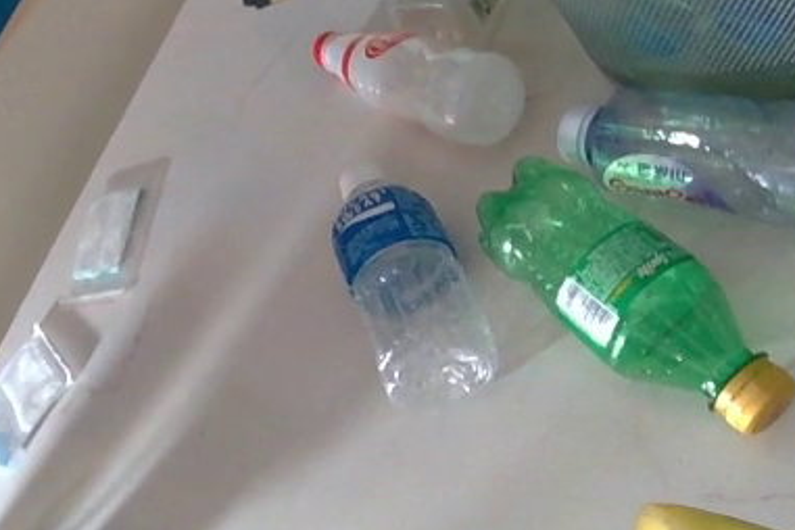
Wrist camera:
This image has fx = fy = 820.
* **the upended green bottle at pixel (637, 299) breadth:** 6 cm
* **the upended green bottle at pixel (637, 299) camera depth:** 35 cm
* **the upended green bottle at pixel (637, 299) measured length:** 15 cm
